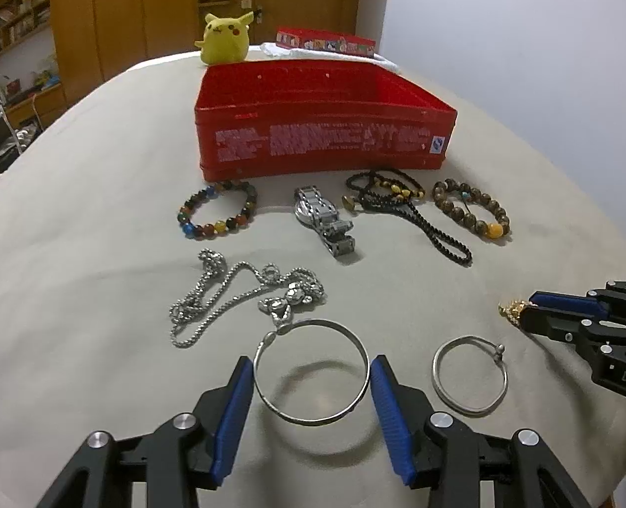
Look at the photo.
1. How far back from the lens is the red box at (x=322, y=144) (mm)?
Its depth is about 255 mm.
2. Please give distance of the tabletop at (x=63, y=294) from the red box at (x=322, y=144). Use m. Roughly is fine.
About 0.24 m apart.
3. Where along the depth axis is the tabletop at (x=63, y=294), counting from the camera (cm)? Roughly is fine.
I'd estimate 16 cm.
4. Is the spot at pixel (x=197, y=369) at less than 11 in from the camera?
yes
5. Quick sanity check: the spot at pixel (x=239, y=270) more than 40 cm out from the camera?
no
